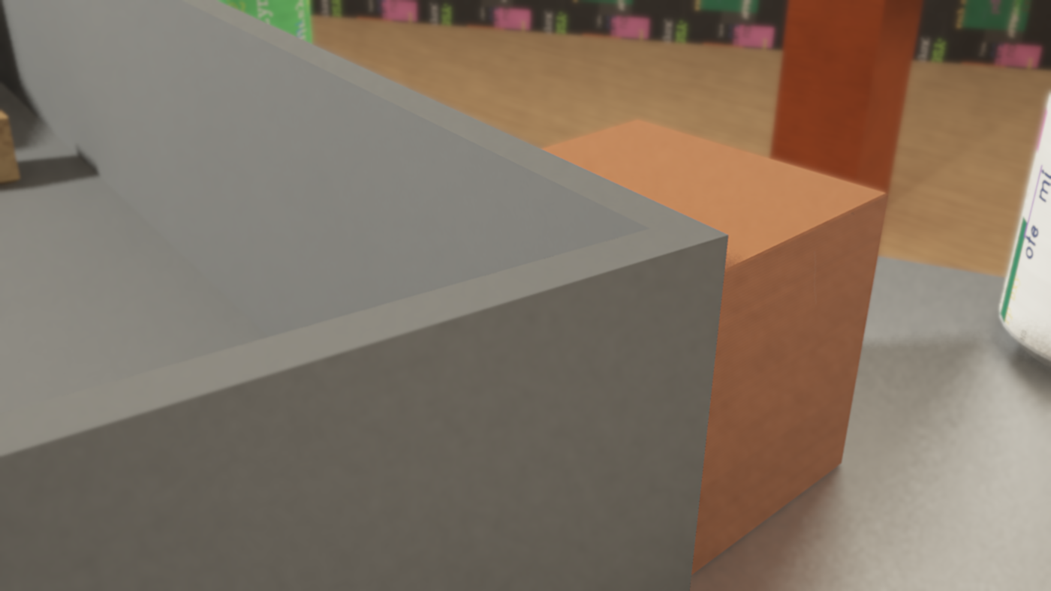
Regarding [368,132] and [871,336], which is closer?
[368,132]

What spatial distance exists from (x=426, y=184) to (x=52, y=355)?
11.9 cm

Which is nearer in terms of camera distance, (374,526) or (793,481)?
(374,526)

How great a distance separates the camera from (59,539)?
0.095 m

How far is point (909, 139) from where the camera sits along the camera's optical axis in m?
2.396

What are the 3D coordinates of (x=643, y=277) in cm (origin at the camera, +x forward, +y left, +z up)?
(12.7, -1.4, 0.2)

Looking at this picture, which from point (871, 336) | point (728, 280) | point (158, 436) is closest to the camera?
point (158, 436)

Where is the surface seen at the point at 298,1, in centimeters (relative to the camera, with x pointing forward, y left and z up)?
(40.1, 8.3, 10.7)

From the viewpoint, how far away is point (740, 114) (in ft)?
8.341

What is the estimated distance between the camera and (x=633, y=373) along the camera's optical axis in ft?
0.435

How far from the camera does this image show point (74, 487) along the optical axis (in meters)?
0.094

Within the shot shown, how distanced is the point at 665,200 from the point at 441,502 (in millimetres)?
85

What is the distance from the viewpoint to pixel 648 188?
19.4cm

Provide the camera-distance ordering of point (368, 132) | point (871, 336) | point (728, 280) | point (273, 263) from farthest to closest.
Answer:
1. point (871, 336)
2. point (273, 263)
3. point (368, 132)
4. point (728, 280)

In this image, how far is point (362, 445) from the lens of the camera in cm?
11.2

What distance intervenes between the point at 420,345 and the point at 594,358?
0.025 m

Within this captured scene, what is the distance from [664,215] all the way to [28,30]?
320mm

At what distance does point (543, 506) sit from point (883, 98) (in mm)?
1884

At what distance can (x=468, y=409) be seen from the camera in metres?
0.118

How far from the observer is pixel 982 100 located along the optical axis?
8.817 ft

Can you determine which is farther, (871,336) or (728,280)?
(871,336)

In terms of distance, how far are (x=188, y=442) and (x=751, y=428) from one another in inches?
4.42

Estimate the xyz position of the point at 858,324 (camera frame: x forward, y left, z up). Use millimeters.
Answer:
(204, -62, -5)
